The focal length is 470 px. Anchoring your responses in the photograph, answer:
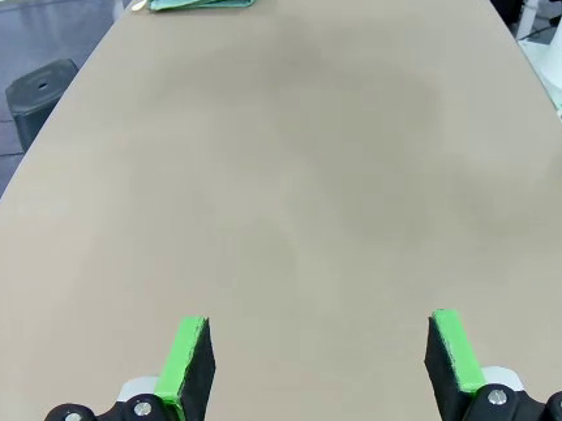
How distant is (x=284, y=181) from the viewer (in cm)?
42.2

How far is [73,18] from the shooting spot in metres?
2.650

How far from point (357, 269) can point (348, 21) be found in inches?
16.24

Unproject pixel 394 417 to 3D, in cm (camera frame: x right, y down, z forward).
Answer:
(7.1, 13.5, 28.1)

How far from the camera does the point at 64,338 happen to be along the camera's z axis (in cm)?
32.4

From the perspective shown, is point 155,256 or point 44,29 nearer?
point 155,256

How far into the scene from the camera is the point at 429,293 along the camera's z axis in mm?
341

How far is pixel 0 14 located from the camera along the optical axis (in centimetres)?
286.5

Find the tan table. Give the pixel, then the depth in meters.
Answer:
(321, 167), 0.433 meters

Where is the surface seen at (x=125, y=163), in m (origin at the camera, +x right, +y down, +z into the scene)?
(-0.152, -0.045, 0.445)

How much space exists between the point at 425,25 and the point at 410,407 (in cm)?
53.7

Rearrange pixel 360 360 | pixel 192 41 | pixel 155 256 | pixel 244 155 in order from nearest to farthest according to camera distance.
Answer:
1. pixel 360 360
2. pixel 155 256
3. pixel 244 155
4. pixel 192 41

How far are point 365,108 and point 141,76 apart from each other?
0.273 metres

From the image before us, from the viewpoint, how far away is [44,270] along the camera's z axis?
14.33 inches

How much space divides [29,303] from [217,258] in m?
0.161

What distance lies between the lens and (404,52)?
568 mm

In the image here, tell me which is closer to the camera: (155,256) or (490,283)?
(490,283)

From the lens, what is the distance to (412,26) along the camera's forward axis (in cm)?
61.8
